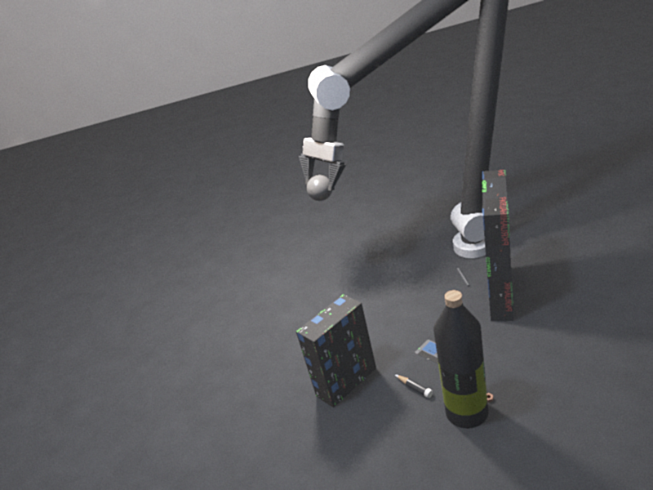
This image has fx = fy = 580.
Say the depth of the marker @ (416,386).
4.2 feet
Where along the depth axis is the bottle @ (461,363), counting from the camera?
3.6 feet
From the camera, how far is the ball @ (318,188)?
4.8 feet
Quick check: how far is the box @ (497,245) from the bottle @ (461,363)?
1.1 feet
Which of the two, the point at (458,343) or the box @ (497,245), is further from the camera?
the box @ (497,245)
